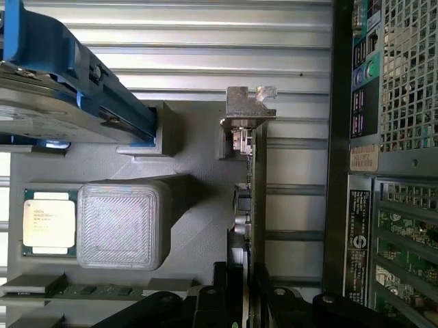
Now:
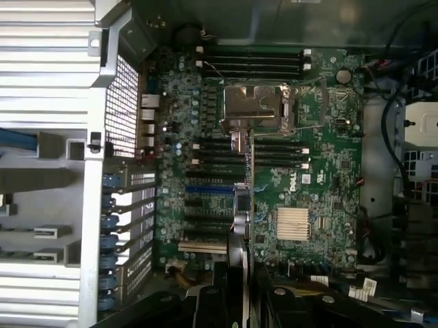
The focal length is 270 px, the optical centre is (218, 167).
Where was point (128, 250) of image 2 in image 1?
out of view
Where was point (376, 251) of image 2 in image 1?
out of view
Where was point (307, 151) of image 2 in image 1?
out of view
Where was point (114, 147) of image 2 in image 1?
out of view
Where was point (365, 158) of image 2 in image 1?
out of view
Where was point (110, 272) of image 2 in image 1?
out of view
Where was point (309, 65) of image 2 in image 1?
out of view
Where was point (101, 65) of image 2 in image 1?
out of view
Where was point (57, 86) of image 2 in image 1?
[167, 25]
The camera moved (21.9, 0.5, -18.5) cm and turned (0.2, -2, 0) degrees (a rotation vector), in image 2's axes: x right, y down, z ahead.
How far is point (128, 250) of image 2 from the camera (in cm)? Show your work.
Match in image 1: out of view, so can't triangulate
Estimated depth ≈ 29.3 cm
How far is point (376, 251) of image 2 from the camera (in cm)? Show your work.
Match in image 1: out of view, so can't triangulate
Estimated depth ≈ 36.7 cm
